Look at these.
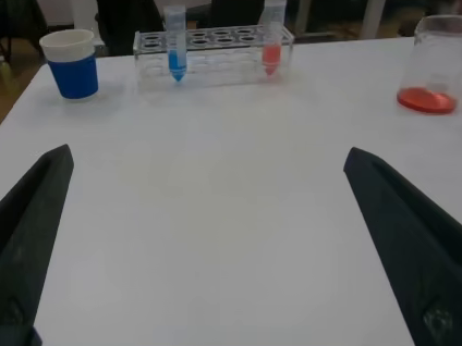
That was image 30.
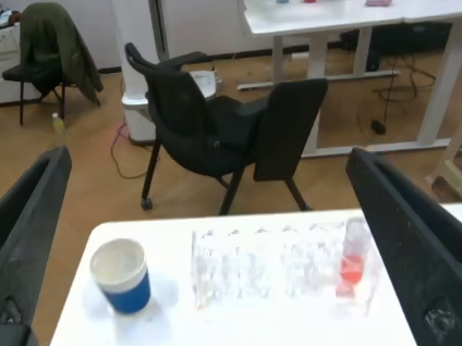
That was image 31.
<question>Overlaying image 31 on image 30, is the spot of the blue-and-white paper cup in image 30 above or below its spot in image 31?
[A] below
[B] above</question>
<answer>[B]</answer>
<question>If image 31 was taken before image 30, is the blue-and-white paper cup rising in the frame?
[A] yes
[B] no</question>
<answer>[A]</answer>
